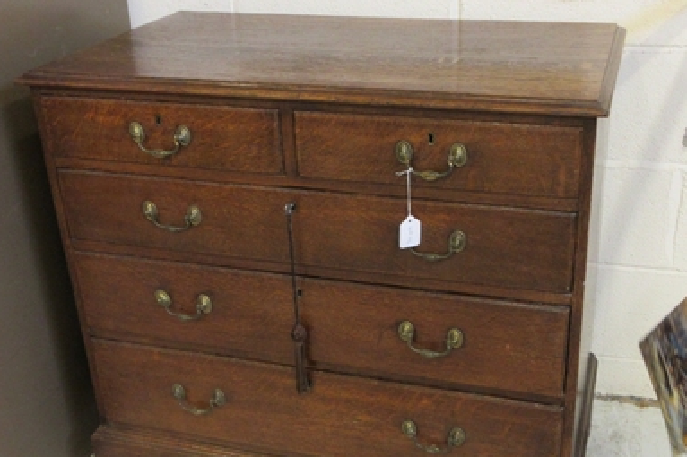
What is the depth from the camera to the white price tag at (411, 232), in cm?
133.2
